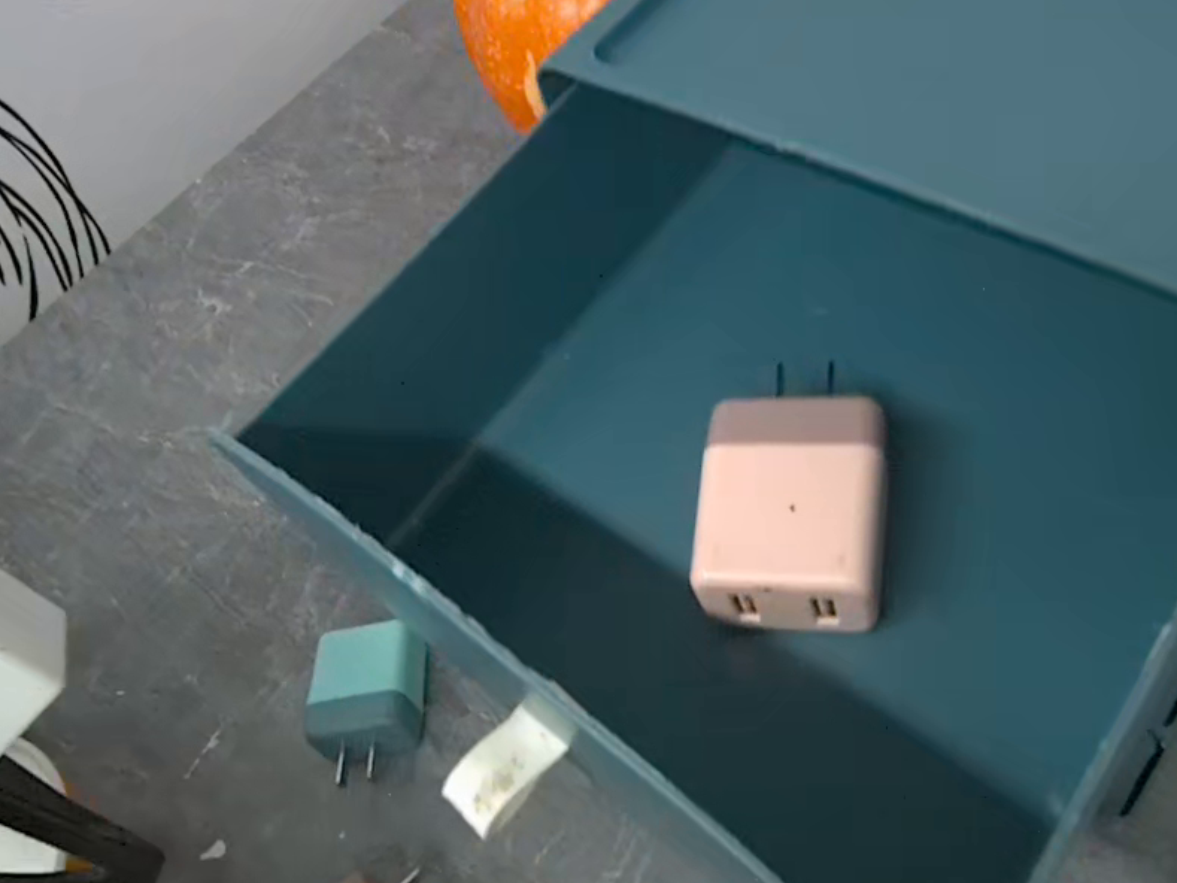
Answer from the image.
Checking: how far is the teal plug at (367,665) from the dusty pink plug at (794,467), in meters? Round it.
0.25 m.
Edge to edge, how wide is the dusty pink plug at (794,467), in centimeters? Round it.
4 cm.
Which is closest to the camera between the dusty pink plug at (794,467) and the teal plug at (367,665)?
The dusty pink plug.
